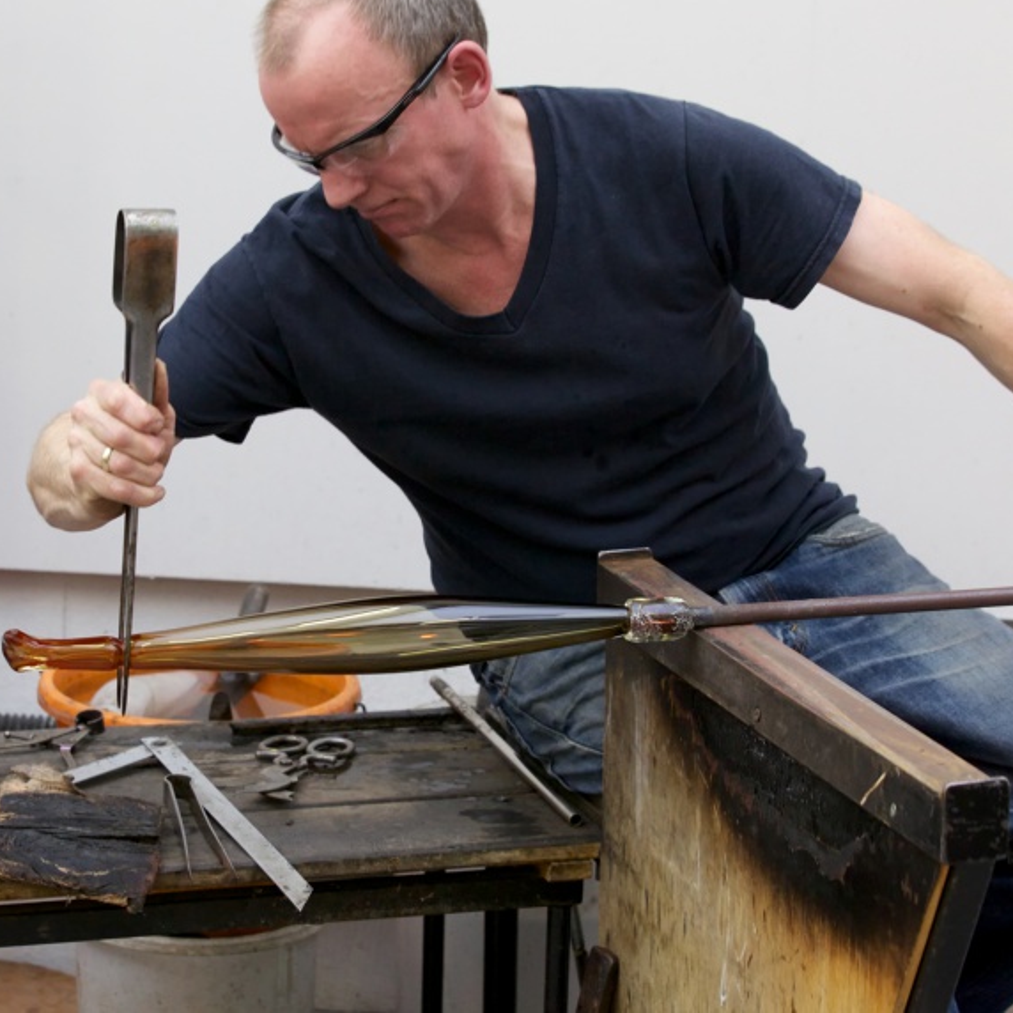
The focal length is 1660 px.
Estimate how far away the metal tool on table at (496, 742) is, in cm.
219.9
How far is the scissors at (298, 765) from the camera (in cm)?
214.6
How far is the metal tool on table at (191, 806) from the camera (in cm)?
195.2
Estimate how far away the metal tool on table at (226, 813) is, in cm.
185.4
